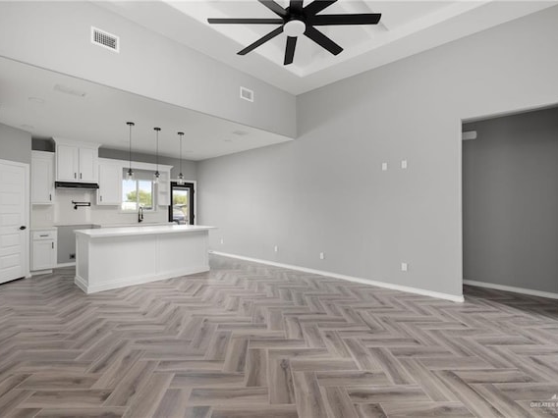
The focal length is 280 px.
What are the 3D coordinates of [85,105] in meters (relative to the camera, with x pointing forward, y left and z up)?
(3.99, 2.83, 1.52)

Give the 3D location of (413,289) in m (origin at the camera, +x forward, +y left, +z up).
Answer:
(4.40, -2.09, -1.27)

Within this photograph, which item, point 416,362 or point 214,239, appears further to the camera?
point 214,239

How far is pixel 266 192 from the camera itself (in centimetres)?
665

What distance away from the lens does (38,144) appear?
233 inches

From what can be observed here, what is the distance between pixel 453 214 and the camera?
4024 millimetres

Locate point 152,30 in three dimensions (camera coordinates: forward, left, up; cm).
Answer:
(367, 169, 239)

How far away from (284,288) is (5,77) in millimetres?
4519

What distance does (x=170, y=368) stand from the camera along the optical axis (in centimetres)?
224

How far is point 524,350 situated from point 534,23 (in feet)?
12.4

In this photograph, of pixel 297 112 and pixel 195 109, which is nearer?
pixel 195 109

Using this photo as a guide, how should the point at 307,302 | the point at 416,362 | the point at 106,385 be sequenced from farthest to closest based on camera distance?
1. the point at 307,302
2. the point at 416,362
3. the point at 106,385

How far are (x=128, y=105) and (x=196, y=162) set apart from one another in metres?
4.88

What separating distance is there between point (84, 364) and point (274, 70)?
479 centimetres

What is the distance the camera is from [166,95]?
3.83 m

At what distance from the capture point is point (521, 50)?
11.7ft

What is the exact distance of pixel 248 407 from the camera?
5.97 ft

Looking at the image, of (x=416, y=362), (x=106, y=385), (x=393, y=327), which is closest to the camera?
(x=106, y=385)

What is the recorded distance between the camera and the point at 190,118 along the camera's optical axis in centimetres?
456

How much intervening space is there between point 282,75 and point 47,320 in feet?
16.4

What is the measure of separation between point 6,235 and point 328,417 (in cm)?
577

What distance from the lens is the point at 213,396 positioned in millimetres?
1915

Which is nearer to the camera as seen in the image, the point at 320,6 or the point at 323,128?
the point at 320,6
